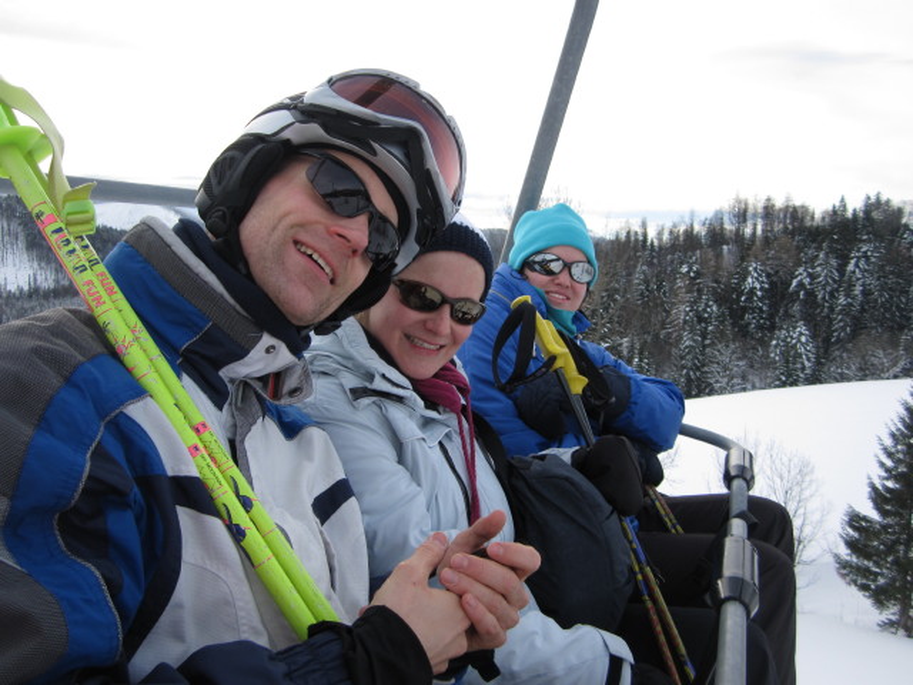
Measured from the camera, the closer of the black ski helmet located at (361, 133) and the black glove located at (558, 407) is the black ski helmet.
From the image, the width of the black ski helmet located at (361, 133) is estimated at 0.25 meters.
